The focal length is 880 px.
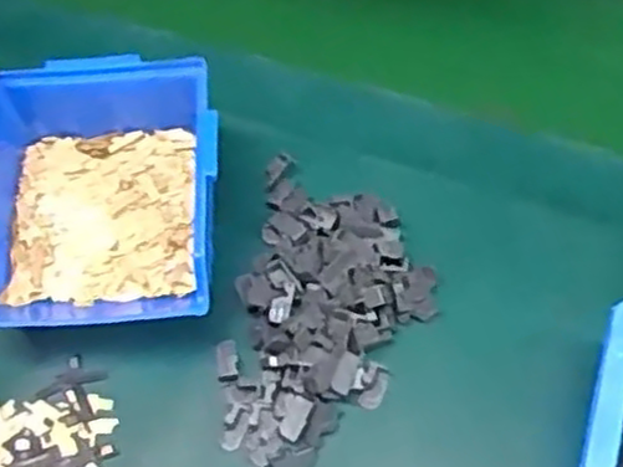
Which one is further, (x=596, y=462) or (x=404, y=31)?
(x=404, y=31)

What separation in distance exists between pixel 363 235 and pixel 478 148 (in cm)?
9.5

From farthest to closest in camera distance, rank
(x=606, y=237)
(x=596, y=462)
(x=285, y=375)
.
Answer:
(x=606, y=237), (x=285, y=375), (x=596, y=462)

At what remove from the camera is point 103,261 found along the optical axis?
0.459 meters

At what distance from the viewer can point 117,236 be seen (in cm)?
46.4

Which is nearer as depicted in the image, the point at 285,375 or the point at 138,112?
the point at 285,375

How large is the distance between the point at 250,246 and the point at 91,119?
0.114m

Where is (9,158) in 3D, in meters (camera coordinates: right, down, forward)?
(-0.164, -0.041, 0.479)

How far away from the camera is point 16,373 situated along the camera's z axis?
0.445 meters

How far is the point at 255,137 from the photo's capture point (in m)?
0.499

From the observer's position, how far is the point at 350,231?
455mm

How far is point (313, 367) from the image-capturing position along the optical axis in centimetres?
42.7

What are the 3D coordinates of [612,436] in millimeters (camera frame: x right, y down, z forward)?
(122, 82, 354)

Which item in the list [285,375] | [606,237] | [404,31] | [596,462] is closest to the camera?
[596,462]

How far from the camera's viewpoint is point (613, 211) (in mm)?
477

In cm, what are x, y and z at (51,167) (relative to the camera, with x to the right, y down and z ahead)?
(-14.2, -3.6, 48.2)

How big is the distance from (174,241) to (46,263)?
0.223 feet

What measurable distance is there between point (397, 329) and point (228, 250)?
3.89 inches

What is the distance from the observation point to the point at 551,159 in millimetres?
497

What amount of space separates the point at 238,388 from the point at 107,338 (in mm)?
77

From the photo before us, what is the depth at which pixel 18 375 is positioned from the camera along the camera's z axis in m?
0.444

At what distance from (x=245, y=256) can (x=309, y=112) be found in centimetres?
10.1

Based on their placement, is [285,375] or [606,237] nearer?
[285,375]
